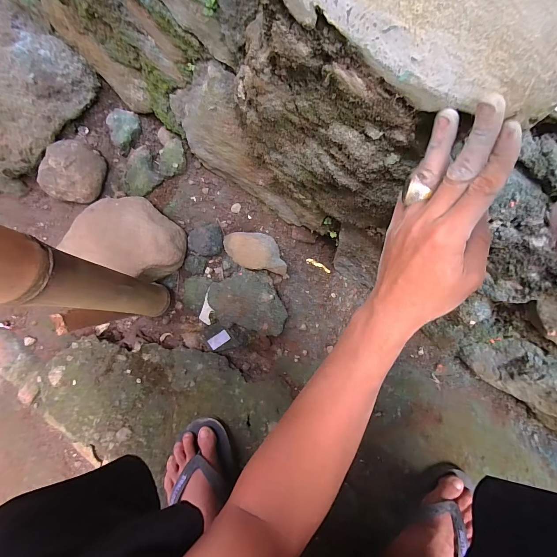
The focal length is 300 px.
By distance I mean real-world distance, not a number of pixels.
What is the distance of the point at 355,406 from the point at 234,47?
42.4cm

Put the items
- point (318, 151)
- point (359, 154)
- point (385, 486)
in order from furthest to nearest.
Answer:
point (385, 486) > point (318, 151) > point (359, 154)

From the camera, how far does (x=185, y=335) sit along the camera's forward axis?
63.2cm

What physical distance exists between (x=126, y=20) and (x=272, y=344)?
0.611 metres

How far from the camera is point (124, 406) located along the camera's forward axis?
22.42 inches

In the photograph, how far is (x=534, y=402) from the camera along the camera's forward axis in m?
0.514

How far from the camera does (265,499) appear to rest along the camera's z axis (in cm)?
27.1

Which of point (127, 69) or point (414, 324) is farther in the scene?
point (127, 69)

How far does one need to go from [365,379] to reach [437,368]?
1.351 feet

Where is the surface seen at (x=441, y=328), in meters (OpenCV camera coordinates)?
(0.293, 0.089, 0.546)

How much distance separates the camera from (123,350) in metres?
0.595

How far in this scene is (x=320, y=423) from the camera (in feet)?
0.897

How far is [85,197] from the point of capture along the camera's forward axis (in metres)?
0.692

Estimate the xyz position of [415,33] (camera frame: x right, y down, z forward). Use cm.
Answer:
(8.8, -15.8, 19.6)

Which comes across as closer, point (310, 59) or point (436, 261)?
point (436, 261)

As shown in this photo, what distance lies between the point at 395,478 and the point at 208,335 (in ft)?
1.438

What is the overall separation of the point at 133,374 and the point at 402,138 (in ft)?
1.922

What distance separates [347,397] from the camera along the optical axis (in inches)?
10.52

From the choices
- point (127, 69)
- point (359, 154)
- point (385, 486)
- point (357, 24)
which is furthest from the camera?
point (127, 69)

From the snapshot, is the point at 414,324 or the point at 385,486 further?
the point at 385,486

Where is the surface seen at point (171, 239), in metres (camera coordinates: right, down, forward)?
(-0.211, -0.077, 0.594)

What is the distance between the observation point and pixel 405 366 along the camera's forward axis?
587mm

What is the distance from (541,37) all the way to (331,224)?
1.224ft
